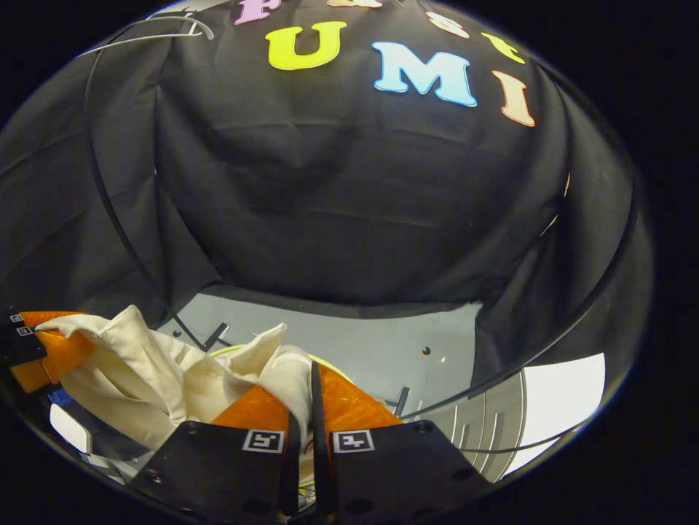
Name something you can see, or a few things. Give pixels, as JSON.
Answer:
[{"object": "garment", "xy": [143, 372]}]

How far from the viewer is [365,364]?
33.99 inches

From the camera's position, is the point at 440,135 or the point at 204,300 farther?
the point at 204,300

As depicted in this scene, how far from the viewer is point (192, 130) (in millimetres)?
537

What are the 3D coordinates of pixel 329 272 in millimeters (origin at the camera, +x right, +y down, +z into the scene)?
(-82, 46, 955)

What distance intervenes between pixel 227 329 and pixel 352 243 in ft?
2.142

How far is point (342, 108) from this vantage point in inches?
21.77

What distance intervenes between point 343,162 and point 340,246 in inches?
13.82

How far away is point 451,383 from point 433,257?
634mm

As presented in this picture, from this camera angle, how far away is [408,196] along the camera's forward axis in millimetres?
743

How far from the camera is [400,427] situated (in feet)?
0.226

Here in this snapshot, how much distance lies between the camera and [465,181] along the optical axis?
69.6cm

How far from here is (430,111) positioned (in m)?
0.557

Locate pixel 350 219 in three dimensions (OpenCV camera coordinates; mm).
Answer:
(7, -170, 798)

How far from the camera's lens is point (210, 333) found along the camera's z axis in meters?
0.809

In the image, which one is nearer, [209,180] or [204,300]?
[209,180]

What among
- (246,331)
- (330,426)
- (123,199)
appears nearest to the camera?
(330,426)

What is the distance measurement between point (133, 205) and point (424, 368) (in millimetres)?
1399
